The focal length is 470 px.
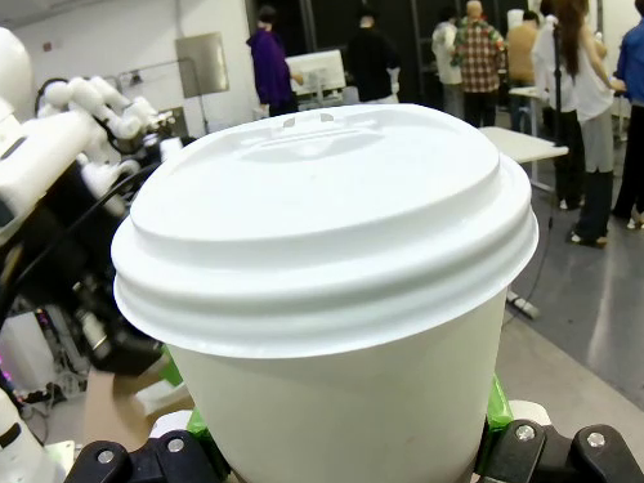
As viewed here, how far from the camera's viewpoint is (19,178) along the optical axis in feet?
0.655

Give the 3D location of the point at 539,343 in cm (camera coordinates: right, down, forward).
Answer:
(102.6, 47.9, 203.1)

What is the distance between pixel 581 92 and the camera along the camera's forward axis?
2.487 m

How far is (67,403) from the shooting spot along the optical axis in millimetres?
2021

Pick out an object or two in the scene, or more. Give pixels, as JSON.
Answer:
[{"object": "tall cup", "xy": [336, 263]}]

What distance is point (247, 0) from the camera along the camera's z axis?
5.928 m

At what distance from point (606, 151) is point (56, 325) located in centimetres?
332.5

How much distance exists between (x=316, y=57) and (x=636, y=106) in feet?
11.142

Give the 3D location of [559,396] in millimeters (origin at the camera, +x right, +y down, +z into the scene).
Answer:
(977, 633, 1695)

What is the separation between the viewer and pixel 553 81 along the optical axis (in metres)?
2.624

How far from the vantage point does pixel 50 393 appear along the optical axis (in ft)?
6.576

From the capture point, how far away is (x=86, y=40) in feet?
17.530

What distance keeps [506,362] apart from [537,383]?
0.655ft

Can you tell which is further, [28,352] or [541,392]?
[28,352]

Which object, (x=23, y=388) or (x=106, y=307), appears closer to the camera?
(x=106, y=307)

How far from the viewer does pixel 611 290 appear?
90.22 inches

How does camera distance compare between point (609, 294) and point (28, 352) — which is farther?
point (609, 294)

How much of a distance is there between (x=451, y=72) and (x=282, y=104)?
6.421 ft
